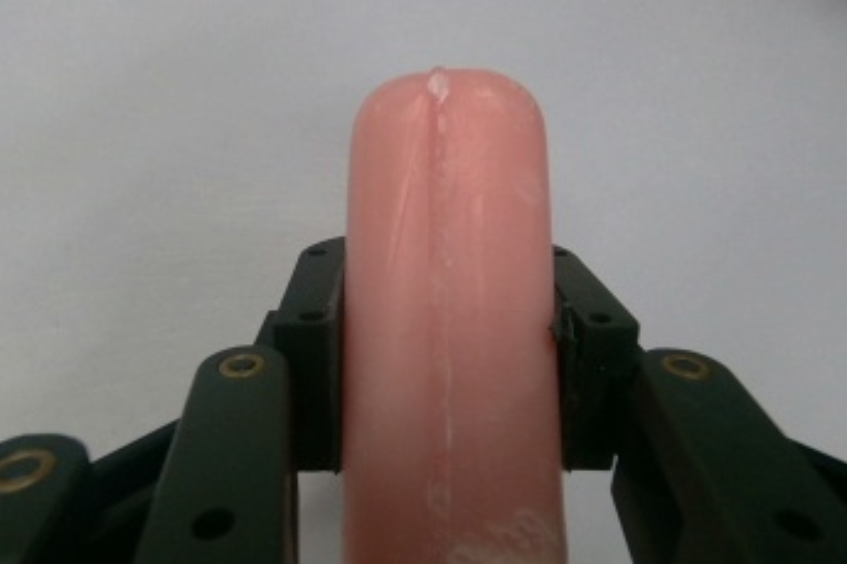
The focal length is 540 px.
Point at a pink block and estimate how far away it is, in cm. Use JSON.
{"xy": [454, 523], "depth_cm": 7.2}
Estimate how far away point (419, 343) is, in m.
0.078
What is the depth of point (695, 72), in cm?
18.3
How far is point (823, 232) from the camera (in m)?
0.174
